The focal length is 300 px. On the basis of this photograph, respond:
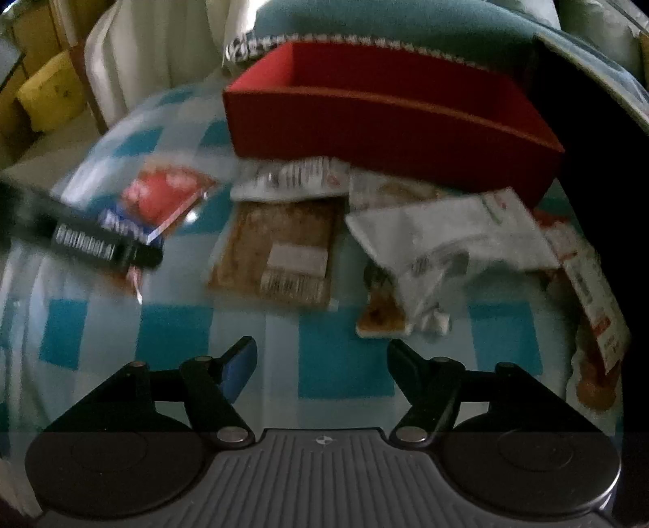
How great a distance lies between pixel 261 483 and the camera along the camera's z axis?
0.04 metres

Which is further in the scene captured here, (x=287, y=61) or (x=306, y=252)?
(x=287, y=61)

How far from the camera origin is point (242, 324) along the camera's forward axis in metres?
0.19

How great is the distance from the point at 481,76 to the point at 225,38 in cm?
32.7

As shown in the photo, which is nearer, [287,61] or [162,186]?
[162,186]

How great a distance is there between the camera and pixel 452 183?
247 millimetres

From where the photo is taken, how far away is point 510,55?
0.871ft

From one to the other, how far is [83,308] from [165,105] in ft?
0.99

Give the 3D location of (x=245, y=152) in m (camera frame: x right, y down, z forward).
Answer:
(-0.074, -0.113, 0.258)

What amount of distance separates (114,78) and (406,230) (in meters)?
0.52

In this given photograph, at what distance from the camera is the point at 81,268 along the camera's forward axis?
0.20 m

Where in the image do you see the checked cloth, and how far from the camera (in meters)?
(175,325), 0.186 meters

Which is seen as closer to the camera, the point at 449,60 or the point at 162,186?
the point at 162,186

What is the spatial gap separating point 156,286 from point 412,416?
200 mm

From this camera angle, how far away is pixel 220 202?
23.7cm

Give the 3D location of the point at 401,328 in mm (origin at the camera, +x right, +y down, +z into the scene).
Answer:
(47, 33, 182)

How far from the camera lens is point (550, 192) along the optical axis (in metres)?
0.25

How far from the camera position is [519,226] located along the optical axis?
19.1 centimetres
